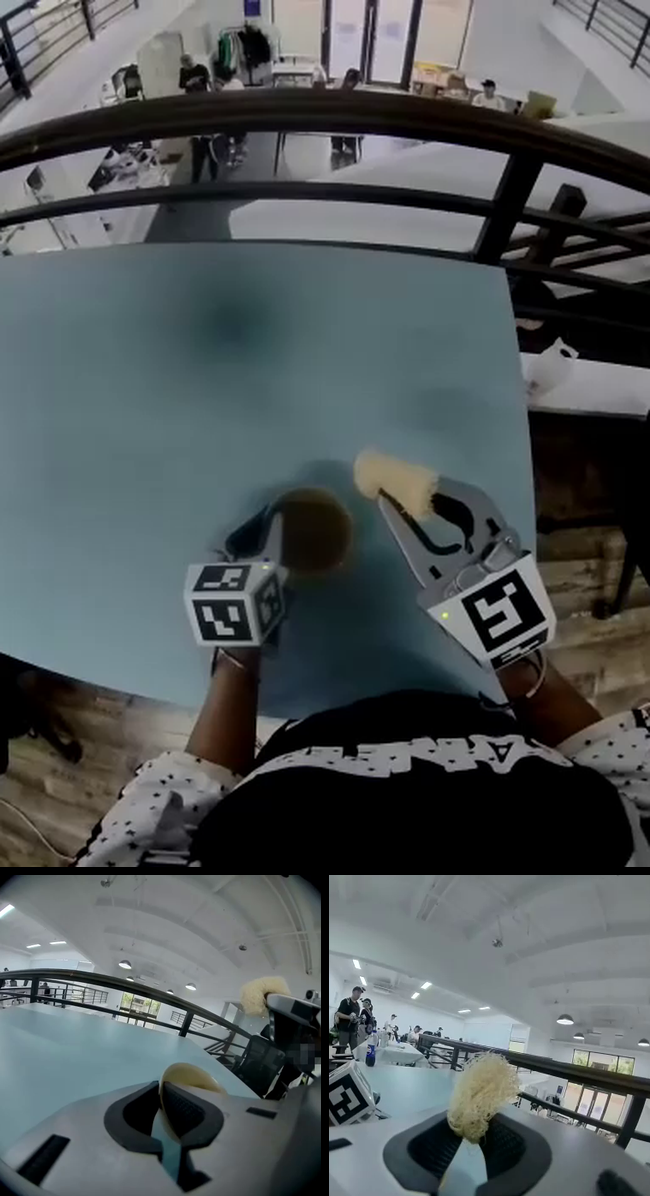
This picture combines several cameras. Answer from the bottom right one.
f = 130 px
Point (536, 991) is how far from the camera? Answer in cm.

About 506.3 cm.

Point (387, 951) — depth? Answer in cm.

About 182.4 cm.

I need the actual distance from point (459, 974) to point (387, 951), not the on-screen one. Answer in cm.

About 171.2 cm.

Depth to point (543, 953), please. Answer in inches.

About 125.1 in.

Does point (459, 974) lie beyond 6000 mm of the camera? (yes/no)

No.

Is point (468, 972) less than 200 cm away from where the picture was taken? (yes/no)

No.

